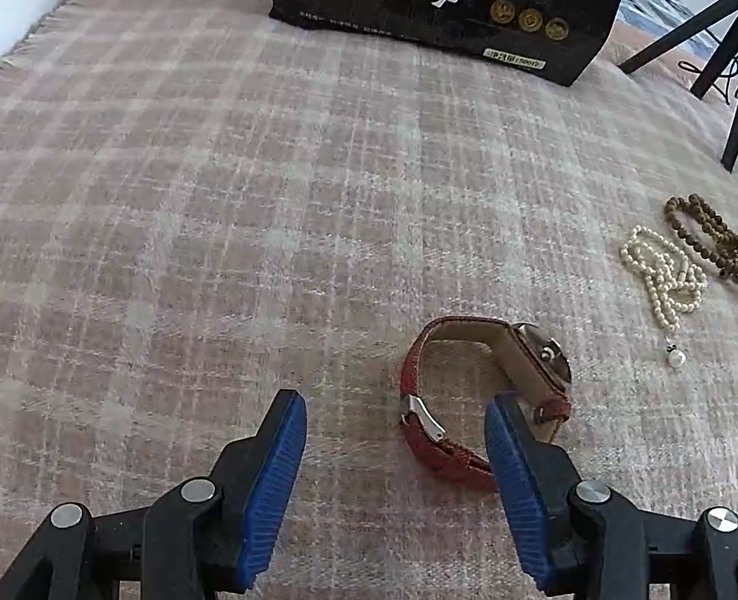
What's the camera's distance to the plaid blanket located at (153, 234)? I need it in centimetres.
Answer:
About 16.8 centimetres
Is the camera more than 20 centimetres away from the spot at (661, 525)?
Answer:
No
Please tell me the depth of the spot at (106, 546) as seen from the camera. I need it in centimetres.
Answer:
About 6.6 centimetres
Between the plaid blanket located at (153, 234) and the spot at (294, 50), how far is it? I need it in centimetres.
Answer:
About 15.5 centimetres
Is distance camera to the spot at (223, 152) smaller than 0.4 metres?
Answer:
Yes
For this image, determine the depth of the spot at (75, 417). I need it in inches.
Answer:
About 5.1 inches
